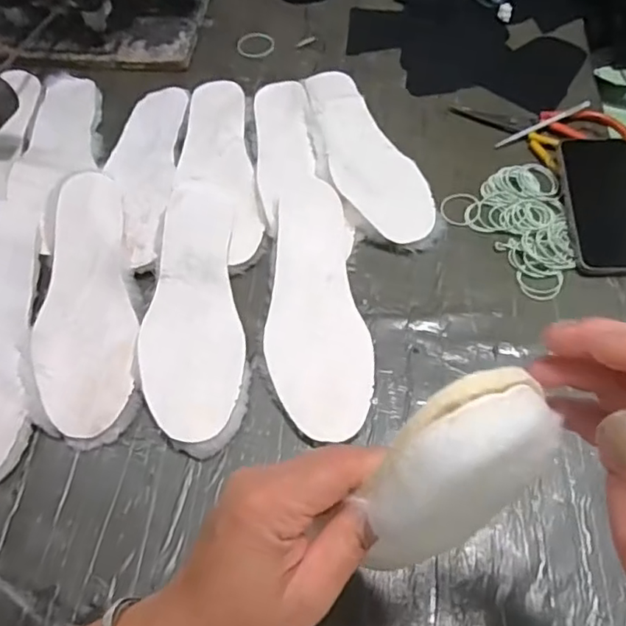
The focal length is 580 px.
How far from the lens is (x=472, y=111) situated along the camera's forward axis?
0.677m

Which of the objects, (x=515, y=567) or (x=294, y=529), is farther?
(x=515, y=567)

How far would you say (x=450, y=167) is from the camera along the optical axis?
0.623 metres

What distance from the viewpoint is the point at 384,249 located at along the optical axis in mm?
578

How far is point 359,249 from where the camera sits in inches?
22.87

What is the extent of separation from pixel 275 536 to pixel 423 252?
0.390m

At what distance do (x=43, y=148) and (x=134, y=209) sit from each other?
156 mm

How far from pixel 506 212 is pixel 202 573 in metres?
0.473

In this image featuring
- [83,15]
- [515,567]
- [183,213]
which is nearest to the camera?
[515,567]

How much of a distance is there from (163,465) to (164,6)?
62.3cm

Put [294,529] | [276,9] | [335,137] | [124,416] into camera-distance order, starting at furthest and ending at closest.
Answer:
[276,9] → [335,137] → [124,416] → [294,529]

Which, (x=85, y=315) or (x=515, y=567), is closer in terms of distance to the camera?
(x=515, y=567)

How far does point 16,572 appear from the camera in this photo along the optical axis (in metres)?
0.433

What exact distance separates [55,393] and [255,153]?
1.054ft

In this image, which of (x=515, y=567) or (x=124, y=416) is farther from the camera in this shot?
(x=124, y=416)

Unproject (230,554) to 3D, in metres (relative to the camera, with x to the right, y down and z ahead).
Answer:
(-0.033, 0.097, 0.234)

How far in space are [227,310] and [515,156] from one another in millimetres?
355

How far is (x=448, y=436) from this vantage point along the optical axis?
0.658 feet

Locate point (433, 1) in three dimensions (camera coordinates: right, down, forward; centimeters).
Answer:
(16.3, -42.1, 78.5)

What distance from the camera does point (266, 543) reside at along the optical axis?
0.234 metres

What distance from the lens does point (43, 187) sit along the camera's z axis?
62.0 cm

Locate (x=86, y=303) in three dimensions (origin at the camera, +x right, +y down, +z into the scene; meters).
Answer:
(-0.210, -0.009, 0.542)

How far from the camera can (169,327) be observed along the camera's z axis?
52.2 cm
